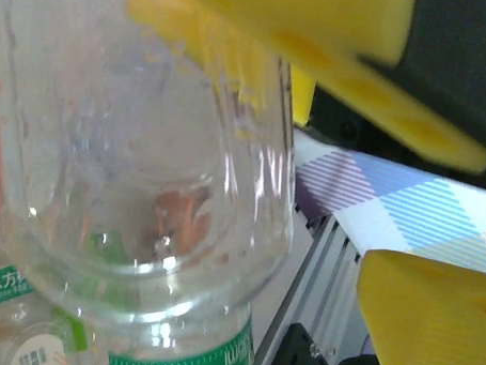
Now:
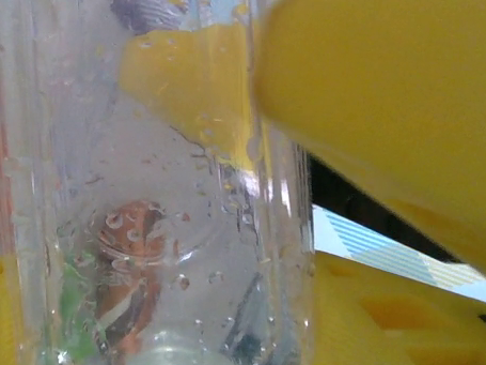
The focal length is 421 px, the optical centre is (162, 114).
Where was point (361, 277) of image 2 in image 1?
on the gripper
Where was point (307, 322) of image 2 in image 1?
moved
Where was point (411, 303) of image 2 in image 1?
on the gripper
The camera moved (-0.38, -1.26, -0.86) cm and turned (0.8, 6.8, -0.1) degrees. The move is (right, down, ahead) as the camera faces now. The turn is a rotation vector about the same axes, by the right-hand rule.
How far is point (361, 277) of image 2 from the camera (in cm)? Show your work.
Same point in image 1: it moves with the camera, so can't triangulate
Depth ≈ 7.5 cm
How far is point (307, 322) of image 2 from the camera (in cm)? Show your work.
Same point in image 1: it moved, so can't triangulate
Depth ≈ 6.9 cm
